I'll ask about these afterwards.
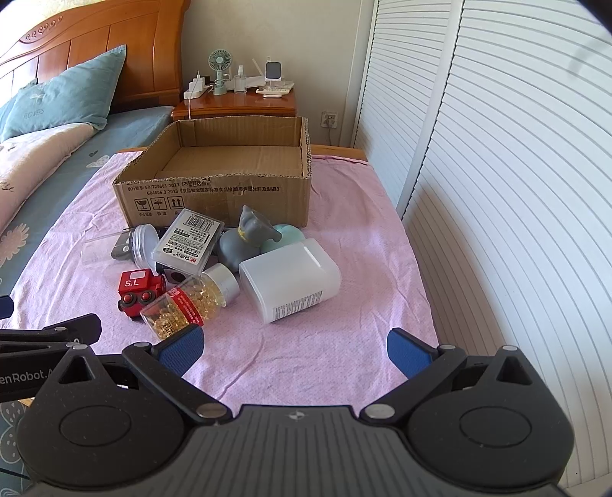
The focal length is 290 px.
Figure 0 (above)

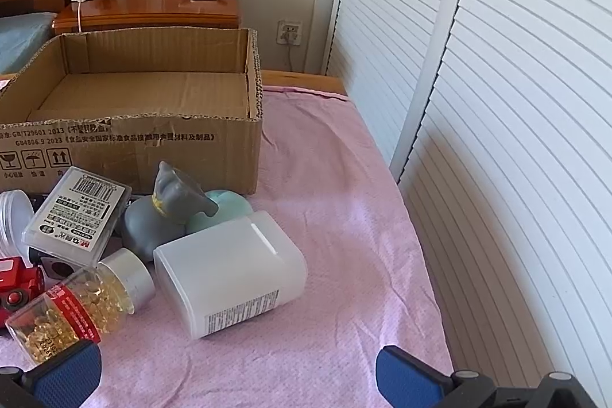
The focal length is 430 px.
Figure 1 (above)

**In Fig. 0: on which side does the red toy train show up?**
Left

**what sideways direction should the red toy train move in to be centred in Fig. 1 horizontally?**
Right

